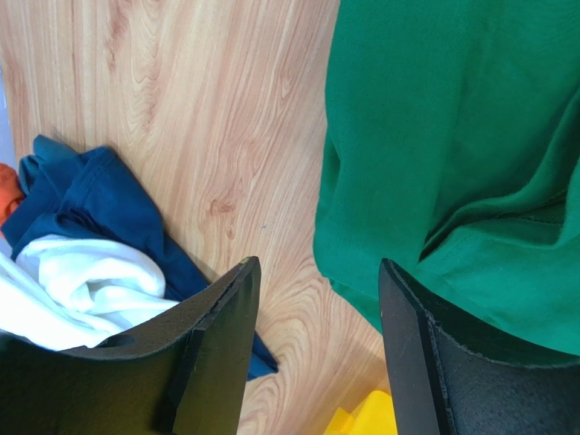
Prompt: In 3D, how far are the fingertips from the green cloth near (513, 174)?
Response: 9.3 centimeters

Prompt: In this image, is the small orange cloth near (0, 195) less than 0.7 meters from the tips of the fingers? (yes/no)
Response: yes

